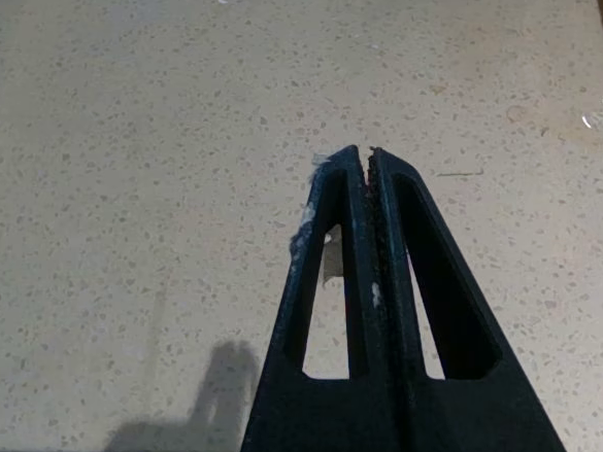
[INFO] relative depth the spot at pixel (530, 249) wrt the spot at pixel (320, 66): -5 cm
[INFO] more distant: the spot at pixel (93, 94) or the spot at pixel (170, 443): the spot at pixel (93, 94)
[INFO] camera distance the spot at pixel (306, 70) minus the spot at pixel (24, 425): 9 cm
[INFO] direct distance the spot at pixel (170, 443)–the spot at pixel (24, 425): 7 cm
